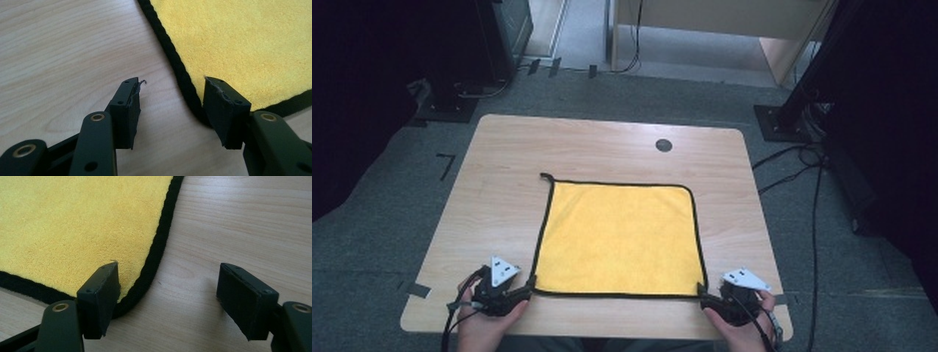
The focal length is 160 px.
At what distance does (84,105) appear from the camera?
0.368 ft

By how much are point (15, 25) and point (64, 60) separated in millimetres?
65

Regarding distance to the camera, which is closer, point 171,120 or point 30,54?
point 171,120

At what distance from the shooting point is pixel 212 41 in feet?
0.44

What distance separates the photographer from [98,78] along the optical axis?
0.395 feet

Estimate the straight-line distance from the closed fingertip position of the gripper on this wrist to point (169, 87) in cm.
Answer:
0.9

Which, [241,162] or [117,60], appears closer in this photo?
[241,162]

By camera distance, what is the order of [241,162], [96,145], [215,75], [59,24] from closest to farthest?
[96,145] → [241,162] → [215,75] → [59,24]

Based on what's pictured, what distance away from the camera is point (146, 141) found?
102mm

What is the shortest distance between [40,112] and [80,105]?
0.090 feet

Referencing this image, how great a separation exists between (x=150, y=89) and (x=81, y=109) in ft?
0.17

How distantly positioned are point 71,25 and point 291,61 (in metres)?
0.19

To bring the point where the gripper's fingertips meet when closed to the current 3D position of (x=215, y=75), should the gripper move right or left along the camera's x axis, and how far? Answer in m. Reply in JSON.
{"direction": "right", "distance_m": 0.036}

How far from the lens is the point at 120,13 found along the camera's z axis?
0.15 m

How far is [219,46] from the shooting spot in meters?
0.13

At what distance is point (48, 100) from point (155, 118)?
7.7cm

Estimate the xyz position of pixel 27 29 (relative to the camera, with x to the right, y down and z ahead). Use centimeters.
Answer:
(-11.4, -5.2, 14.0)

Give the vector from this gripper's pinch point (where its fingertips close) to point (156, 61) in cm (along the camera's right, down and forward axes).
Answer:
(-0.9, -2.8, 1.2)

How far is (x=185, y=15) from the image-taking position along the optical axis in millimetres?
147

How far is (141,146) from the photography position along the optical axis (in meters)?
0.10

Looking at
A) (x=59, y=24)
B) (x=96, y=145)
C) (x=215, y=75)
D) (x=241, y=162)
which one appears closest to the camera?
(x=96, y=145)

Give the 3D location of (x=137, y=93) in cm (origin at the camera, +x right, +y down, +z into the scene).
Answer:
(-1.0, 0.3, 8.6)

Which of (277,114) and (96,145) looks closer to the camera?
(96,145)

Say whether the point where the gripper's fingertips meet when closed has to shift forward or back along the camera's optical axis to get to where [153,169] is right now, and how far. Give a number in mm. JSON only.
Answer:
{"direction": "back", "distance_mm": 18}

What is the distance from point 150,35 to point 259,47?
0.301 feet

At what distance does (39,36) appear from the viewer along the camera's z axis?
0.448 feet

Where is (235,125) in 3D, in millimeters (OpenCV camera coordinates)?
(35, 17, 70)
